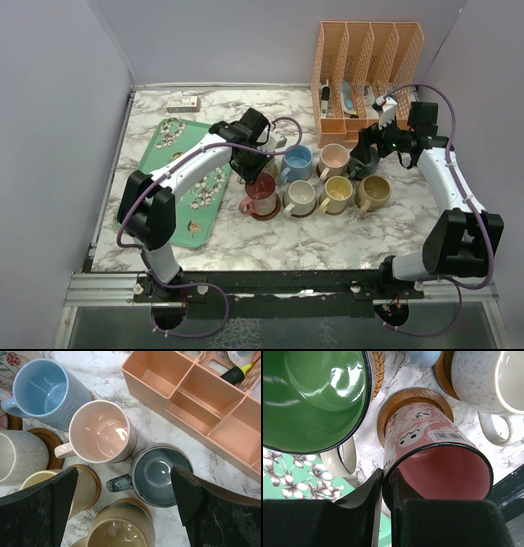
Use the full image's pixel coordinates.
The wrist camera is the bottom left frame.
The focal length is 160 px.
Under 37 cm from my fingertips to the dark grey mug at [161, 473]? Yes.
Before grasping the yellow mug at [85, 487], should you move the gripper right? No.
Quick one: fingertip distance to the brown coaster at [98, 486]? Approx. 18 cm.
